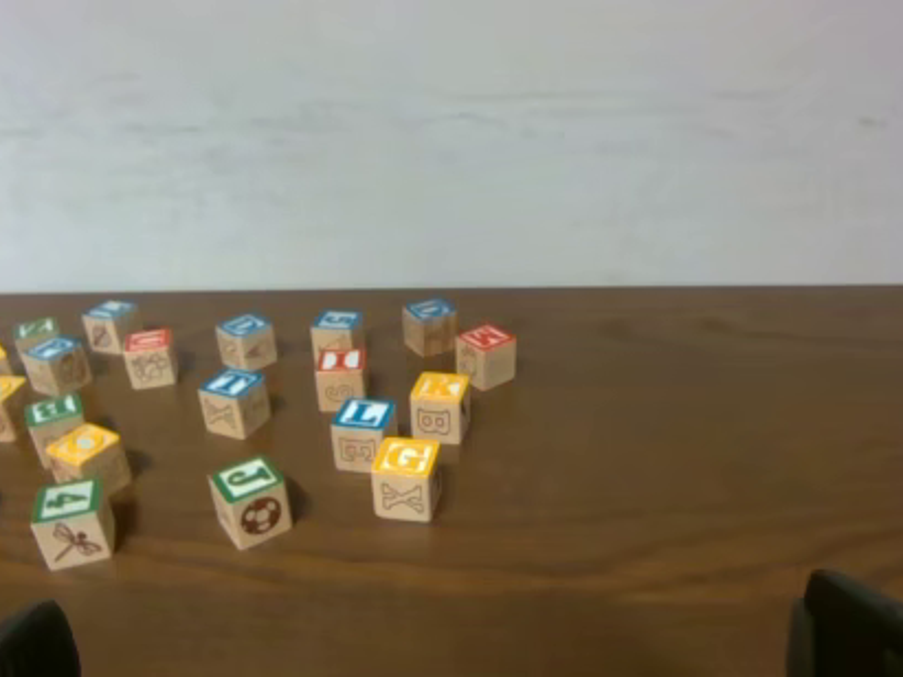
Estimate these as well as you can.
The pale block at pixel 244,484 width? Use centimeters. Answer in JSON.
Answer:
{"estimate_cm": 3.4}
